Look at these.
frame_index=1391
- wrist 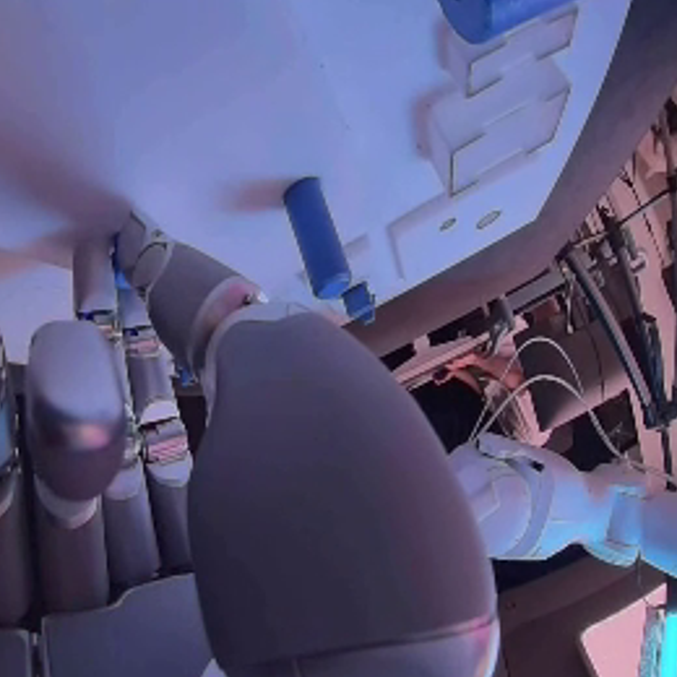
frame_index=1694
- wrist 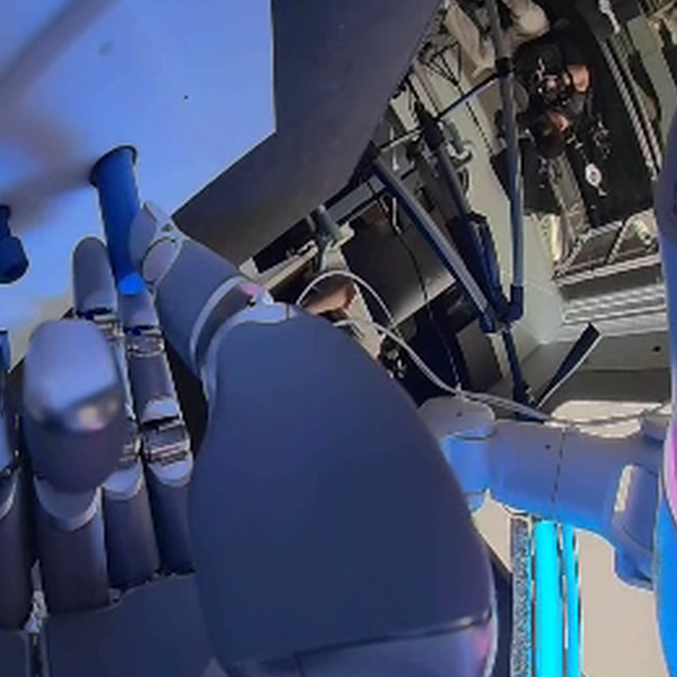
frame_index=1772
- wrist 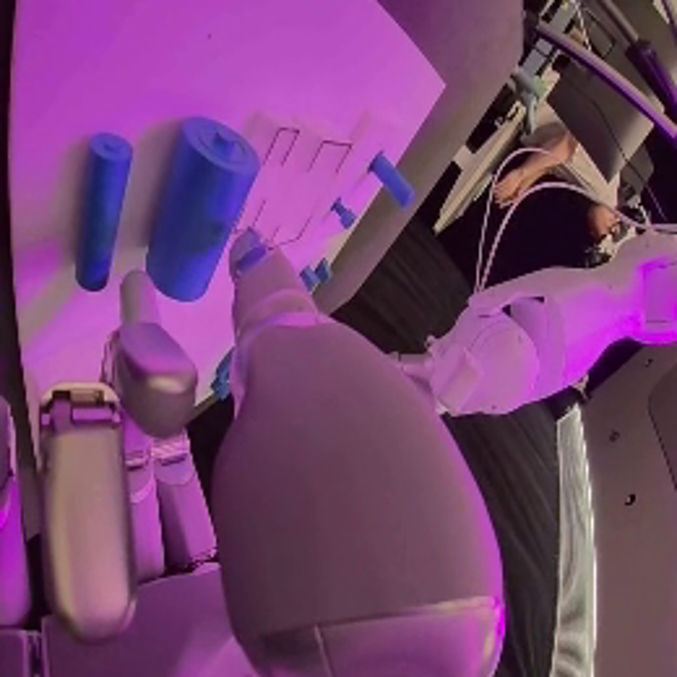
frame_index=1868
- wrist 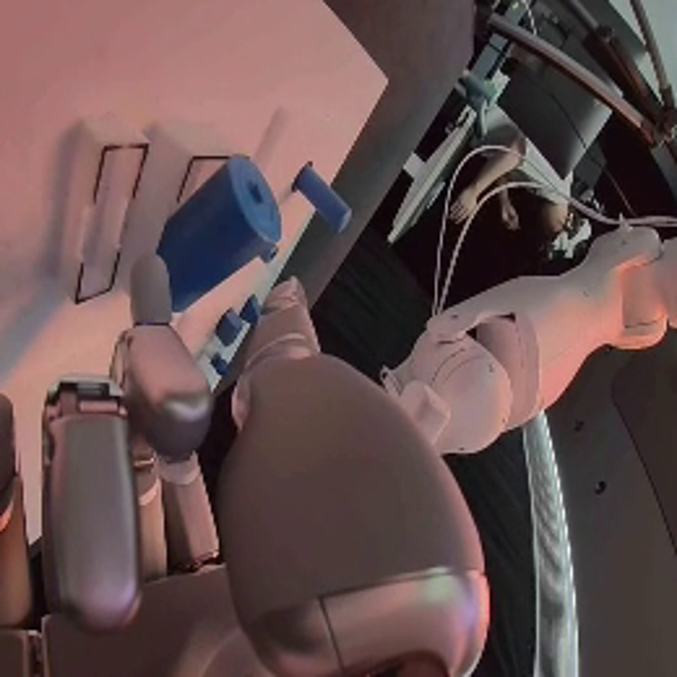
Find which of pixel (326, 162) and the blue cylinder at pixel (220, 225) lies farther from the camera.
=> pixel (326, 162)
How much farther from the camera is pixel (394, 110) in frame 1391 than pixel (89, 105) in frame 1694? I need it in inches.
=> 2.4
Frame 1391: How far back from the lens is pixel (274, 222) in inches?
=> 6.8
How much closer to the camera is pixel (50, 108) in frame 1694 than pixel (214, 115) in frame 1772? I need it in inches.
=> 2.3
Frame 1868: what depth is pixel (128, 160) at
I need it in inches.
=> 3.5
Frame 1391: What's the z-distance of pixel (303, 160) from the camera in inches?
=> 5.7
